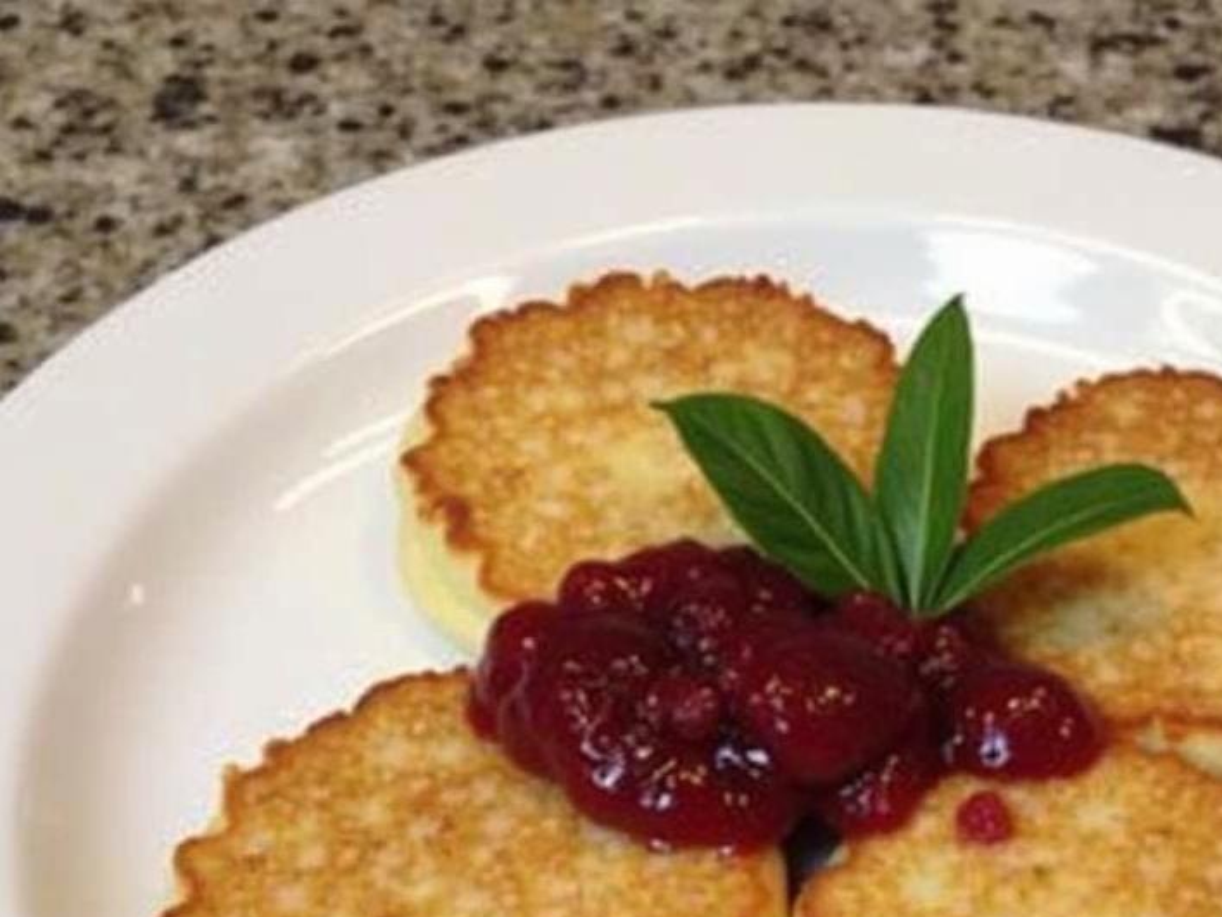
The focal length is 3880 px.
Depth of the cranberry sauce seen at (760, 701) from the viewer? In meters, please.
0.489 m from the camera.
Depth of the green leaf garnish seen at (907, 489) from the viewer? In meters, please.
0.515 m from the camera.
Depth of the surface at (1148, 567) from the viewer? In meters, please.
0.532 m from the camera.
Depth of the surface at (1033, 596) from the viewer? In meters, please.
0.529 m from the camera.
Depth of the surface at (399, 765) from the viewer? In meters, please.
0.507 m from the camera.
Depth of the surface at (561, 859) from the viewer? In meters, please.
0.494 m from the camera.
